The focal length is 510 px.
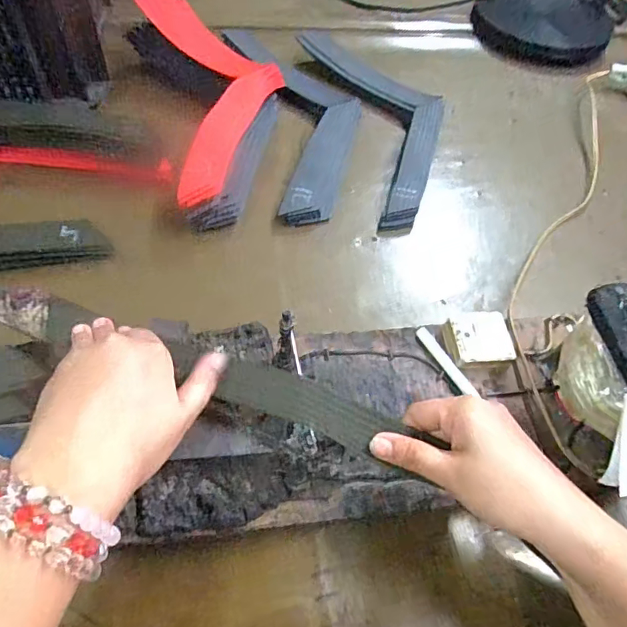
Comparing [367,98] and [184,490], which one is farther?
[367,98]

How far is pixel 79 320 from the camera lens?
0.36m

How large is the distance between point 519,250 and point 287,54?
1.276ft

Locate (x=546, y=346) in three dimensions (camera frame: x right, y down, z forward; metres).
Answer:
(0.199, 0.028, 0.437)

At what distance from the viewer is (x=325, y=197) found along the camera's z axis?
0.54m

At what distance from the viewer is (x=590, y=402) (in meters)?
0.36

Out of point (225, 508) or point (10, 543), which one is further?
point (225, 508)

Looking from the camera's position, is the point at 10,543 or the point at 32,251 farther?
the point at 32,251

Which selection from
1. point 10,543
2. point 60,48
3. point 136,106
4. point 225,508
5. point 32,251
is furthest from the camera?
point 136,106

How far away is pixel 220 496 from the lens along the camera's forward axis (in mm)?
342

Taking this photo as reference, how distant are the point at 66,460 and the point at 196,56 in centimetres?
52.6

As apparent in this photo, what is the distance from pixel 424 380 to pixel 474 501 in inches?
5.36

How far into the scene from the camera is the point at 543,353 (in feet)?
1.42

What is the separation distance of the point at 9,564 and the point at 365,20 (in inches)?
33.54

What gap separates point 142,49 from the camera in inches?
25.49

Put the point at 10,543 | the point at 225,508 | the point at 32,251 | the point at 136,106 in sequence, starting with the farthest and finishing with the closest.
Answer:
the point at 136,106 → the point at 32,251 → the point at 225,508 → the point at 10,543

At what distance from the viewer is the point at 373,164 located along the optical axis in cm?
59.9

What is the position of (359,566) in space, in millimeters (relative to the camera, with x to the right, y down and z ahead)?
(32, 178, 361)

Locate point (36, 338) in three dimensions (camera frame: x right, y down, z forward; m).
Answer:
(-0.192, 0.017, 0.356)

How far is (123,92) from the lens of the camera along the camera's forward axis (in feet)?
2.10

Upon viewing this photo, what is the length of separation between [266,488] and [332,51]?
0.58 m

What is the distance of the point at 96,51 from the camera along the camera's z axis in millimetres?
564

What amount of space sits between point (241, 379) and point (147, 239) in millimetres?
208
